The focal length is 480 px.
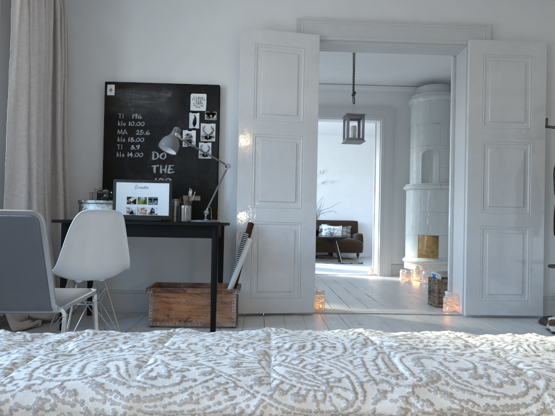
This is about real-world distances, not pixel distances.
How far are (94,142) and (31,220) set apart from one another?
8.41 feet

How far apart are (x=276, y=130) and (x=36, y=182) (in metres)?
1.83

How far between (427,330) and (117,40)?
341cm

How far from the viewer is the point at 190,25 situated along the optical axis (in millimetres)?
4066

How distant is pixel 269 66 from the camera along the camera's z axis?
13.0ft

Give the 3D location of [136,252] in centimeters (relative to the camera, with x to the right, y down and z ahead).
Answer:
(-118, 30, 404)

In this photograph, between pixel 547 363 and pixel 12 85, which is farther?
pixel 12 85

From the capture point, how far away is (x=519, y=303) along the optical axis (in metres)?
4.05

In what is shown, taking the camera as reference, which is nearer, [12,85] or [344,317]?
[12,85]

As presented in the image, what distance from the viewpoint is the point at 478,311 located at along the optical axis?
4.04m

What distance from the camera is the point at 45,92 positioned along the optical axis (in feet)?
11.6

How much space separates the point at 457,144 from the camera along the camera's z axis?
14.1 ft

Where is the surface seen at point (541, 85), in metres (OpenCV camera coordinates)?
(2.24, -1.12, 4.08)

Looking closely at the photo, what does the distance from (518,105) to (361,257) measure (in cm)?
723

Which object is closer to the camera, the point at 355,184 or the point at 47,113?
the point at 47,113

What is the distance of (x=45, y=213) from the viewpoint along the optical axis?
11.5ft

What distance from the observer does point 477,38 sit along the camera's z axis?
4111 mm

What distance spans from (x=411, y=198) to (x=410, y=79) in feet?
5.49

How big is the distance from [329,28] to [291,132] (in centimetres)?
96

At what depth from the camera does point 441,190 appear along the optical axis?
6556 mm

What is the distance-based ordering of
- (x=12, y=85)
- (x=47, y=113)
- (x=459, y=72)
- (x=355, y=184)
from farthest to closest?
(x=355, y=184) > (x=459, y=72) > (x=47, y=113) > (x=12, y=85)

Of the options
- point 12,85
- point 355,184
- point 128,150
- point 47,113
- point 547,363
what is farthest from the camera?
point 355,184

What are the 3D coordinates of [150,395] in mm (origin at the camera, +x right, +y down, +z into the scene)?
(-131, 184, 497)
